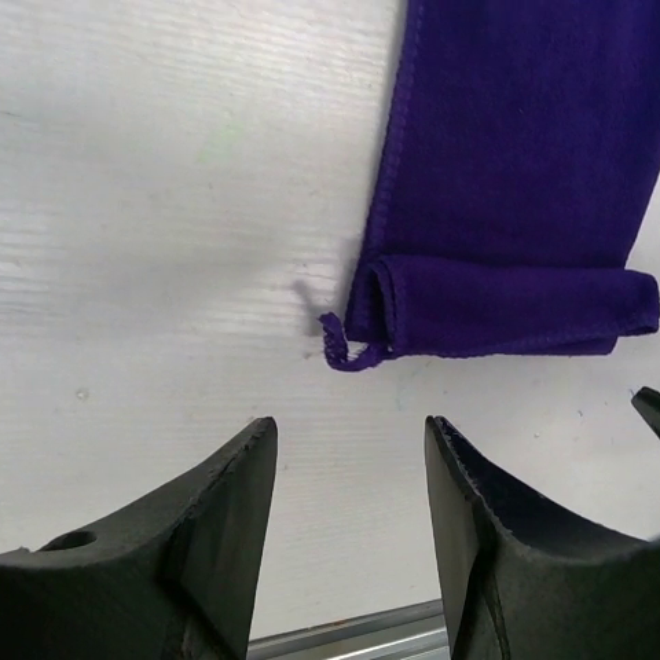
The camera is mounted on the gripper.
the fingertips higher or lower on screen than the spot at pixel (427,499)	higher
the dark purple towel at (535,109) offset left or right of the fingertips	right by 73 millimeters
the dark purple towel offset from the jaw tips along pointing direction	137 millimeters
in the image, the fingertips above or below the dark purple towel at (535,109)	below
